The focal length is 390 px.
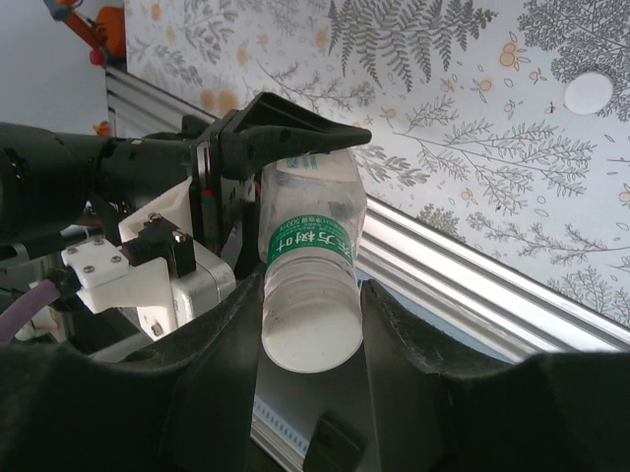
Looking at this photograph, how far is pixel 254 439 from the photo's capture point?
2.535ft

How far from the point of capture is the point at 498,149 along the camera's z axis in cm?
33.1

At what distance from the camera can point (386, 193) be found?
0.410m

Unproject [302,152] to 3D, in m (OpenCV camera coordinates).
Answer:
(-0.008, -0.047, 0.222)

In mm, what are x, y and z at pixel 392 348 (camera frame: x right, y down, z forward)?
(16, 24, 83)

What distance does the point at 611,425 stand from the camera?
0.031 metres

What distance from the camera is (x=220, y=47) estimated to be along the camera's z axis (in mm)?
480

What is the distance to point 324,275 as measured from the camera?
0.476 ft

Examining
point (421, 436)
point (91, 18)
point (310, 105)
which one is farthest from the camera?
point (91, 18)

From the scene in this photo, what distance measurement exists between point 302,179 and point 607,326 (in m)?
0.304

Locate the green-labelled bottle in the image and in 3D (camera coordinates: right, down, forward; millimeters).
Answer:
(310, 246), at (-3, 5, 162)

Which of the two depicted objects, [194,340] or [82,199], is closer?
[194,340]

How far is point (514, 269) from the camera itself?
357mm

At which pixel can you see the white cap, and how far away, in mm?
(310, 344), 143 mm

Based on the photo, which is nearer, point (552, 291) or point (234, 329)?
point (234, 329)

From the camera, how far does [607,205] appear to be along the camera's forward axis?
0.297 metres

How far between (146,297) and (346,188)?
0.110 m

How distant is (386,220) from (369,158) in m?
0.069

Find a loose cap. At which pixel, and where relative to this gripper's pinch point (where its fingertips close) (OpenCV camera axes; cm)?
[589, 92], offset (20.2, -12.3, 13.3)

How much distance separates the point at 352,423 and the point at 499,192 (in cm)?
40.5
